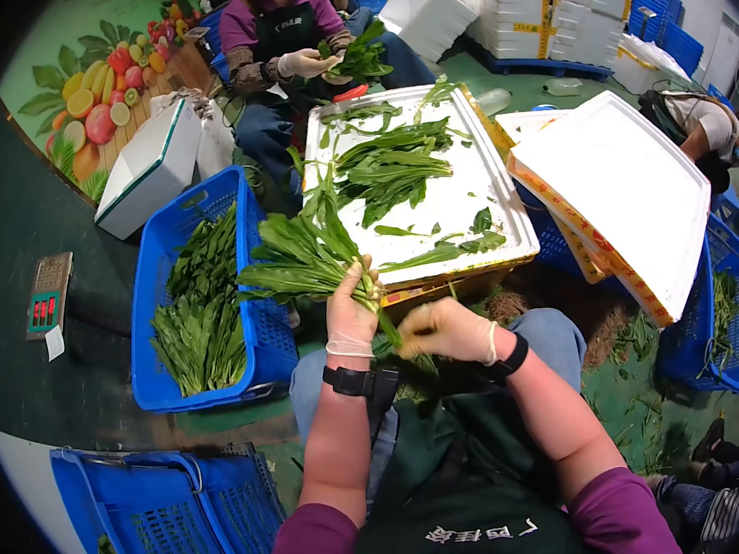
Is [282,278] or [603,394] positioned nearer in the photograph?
[282,278]

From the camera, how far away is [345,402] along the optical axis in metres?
0.348

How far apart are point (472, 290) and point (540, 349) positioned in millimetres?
371

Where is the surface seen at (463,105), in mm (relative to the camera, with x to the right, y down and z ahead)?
(250, -474, 646)

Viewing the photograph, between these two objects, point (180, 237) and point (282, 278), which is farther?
point (180, 237)

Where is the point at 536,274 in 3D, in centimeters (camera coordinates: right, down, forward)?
(44.8, -0.4, 66.9)

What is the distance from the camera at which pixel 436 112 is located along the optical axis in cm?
68.6

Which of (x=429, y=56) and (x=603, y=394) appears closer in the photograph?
(x=603, y=394)

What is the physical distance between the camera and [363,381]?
1.190ft

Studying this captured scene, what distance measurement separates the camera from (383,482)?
361mm

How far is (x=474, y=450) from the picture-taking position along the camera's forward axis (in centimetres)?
41.8

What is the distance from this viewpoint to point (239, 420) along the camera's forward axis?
0.810 m

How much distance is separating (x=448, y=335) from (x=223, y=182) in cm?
75.0

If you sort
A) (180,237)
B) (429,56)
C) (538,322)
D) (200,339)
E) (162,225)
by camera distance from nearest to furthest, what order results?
(538,322) < (200,339) < (162,225) < (180,237) < (429,56)

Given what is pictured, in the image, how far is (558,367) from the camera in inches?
12.36

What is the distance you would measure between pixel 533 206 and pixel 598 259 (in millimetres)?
200

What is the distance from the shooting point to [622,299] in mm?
624

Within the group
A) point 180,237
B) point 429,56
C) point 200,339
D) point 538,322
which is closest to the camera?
point 538,322

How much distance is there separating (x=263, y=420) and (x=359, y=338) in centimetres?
68.7

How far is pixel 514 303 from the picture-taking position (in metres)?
0.668

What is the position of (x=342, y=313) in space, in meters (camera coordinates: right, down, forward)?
(-0.037, 0.048, 0.377)

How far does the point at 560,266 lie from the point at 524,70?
1.467 m

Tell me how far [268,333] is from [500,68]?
5.791ft
